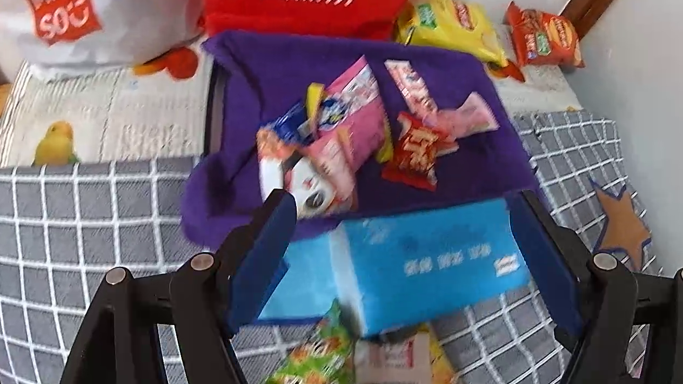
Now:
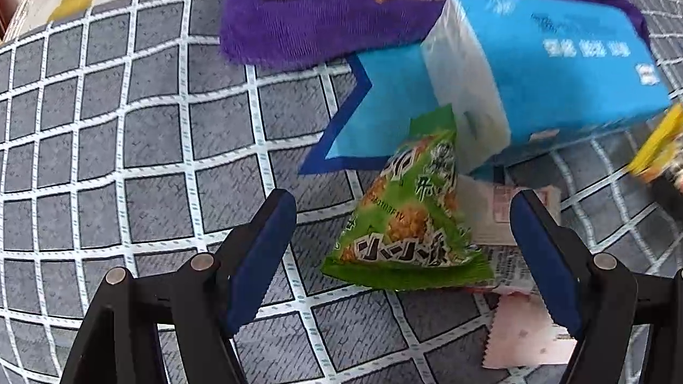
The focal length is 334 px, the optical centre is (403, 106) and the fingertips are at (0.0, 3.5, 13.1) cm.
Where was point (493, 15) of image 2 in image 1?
[367, 248]
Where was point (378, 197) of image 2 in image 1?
[302, 360]
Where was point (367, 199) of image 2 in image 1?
[295, 358]
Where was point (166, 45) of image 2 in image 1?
[142, 220]
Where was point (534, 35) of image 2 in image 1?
[397, 260]
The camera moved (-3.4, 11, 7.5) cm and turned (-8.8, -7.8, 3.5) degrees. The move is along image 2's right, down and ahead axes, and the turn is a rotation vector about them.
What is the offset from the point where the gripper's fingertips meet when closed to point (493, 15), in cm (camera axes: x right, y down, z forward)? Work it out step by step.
Match in image 1: (367, 248)
Lens distortion: too large to triangulate
Depth by eye ≈ 16.1 cm
Right of the camera ≈ 4.6 cm
Down from the camera ≈ -4.6 cm
Offset = (right, down, depth) - fingertips = (4.6, -4.6, 16.1) - (0.0, 3.5, 13.1) = (4.6, -8.1, 3.0) cm
Is that point where the fingertips would close? no
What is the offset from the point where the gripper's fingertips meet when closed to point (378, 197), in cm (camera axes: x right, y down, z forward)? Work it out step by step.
Match in image 1: (302, 360)
Lens distortion: too large to triangulate
Depth by eye ≈ 12.7 cm
Right of the camera = (x - centre x) * depth / focal length = (378 - 403) * 12.7 / 334 = -1.0 cm
Down from the camera = (y - centre y) * depth / focal length = (197 - 106) * 12.7 / 334 = 3.5 cm
Offset = (right, down, depth) - fingertips = (-1.0, 3.5, 12.7) - (0.0, 3.5, 13.1) = (-1.0, 0.0, -0.4) cm
Is that point where the fingertips would close? yes
